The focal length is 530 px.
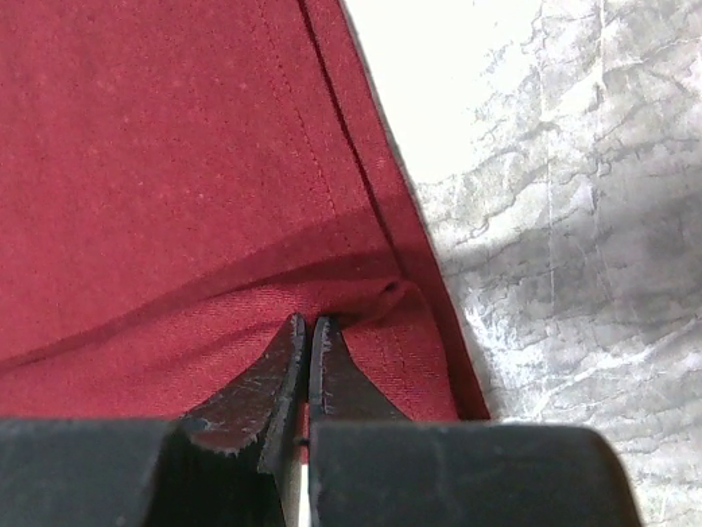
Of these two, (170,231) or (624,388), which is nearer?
(624,388)

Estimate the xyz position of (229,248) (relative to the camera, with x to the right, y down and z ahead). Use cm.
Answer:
(-4.5, -0.5, 19.3)

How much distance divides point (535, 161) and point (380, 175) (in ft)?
0.146

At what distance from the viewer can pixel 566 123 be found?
139mm

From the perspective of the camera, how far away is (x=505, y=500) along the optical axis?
31 mm

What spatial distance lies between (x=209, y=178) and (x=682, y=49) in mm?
144

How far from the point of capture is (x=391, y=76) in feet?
0.500

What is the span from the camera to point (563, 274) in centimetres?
15.1

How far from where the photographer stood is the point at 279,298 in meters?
0.187

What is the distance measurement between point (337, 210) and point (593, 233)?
75 millimetres

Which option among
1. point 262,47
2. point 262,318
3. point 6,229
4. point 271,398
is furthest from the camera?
point 6,229

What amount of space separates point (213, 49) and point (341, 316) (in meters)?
0.097

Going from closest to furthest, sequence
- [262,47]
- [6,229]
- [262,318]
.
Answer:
[262,47] < [262,318] < [6,229]

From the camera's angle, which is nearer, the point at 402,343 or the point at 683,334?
the point at 683,334

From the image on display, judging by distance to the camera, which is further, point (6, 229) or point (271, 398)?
point (6, 229)

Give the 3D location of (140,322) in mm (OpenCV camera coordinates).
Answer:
(-90, 25, 223)

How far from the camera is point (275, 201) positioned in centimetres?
18.0

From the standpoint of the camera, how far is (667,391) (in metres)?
0.150

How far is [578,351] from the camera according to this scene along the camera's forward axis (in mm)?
156

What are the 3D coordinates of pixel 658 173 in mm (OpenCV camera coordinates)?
(77, -23, 135)

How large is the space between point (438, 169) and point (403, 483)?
0.133m

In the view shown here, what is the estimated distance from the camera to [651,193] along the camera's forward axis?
0.136 metres

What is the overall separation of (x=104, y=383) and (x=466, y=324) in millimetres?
176
